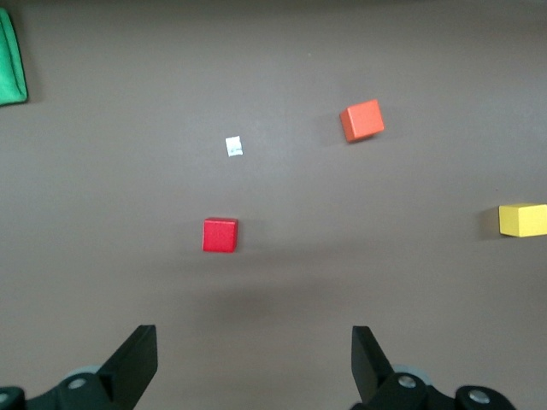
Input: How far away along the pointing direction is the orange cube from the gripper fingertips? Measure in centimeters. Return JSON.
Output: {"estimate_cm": 36.2}
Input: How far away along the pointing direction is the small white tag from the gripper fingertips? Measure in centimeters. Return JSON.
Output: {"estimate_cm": 40.1}
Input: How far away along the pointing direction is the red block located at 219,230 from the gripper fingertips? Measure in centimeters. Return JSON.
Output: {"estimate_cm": 34.9}
